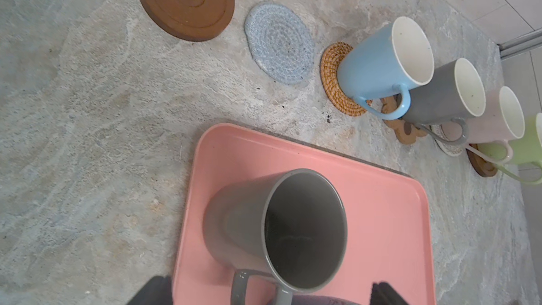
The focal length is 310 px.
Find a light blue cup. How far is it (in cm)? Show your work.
Pixel: (388, 65)
Edge pixels: (360, 43), (418, 86)
Size in the image = √((418 - 360)² + (86 - 43)²) = 72 px
Real size ≈ 8.6 cm
Depth = focal length · real size / size in the image = 310 · 8.6 / 72 = 37.0 cm
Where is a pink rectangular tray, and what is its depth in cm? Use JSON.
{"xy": [388, 254], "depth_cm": 41.3}
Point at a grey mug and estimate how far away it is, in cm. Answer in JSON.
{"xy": [449, 99], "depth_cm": 43.2}
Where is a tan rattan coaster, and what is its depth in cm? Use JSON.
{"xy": [333, 55], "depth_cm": 45.1}
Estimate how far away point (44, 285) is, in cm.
22.3
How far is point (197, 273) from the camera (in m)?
0.280
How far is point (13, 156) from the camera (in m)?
0.231
